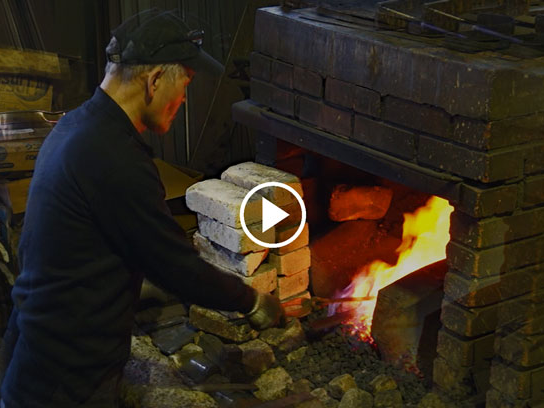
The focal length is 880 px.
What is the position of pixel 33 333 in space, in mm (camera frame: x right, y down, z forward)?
(-933, 507, 3456)

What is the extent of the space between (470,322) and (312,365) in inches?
48.4

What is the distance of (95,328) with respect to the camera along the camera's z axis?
11.4 ft

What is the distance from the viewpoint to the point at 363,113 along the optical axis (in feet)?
16.0

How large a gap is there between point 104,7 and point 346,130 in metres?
2.89

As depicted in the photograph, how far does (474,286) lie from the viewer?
14.4ft

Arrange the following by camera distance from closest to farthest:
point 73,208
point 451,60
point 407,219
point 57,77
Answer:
point 73,208
point 451,60
point 407,219
point 57,77

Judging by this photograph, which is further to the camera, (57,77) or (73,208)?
(57,77)

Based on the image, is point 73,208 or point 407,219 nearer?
point 73,208

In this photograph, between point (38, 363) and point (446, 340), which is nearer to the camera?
point (38, 363)

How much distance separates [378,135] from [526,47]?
0.89m

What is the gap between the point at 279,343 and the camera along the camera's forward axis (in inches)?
217

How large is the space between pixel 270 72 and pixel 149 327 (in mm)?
1844

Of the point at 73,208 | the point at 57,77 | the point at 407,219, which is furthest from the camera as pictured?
the point at 57,77

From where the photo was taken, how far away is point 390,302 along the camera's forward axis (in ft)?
17.1

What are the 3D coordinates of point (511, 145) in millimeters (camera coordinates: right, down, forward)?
(1132, -277, 4174)

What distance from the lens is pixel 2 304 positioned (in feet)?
19.3

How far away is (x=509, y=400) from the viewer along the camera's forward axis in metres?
4.51

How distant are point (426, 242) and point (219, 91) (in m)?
2.42

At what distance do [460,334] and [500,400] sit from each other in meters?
0.40

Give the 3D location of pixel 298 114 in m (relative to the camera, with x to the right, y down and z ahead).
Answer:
(0.16, -0.55, 5.42)

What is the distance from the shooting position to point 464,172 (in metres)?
4.24

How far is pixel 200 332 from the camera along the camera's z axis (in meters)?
5.70
